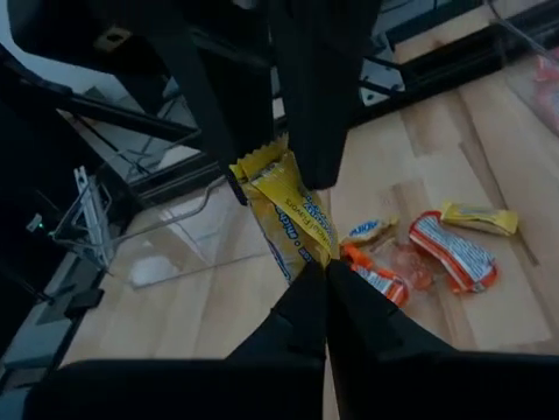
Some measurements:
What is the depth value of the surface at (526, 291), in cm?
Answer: 24.4 centimeters
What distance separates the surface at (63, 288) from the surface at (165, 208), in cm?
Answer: 227.2 centimeters
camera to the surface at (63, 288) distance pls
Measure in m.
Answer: 2.411 meters
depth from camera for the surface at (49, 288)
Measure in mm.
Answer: 2464 millimeters
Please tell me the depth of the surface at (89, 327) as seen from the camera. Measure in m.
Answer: 0.452 meters
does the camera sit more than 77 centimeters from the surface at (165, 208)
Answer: nope
